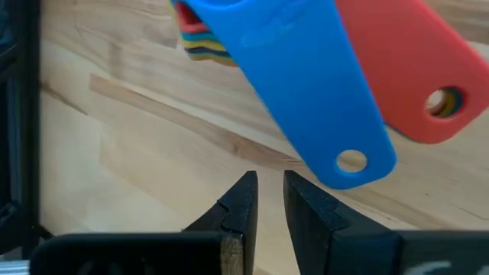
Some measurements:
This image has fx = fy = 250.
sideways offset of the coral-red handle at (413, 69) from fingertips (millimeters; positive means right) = 37
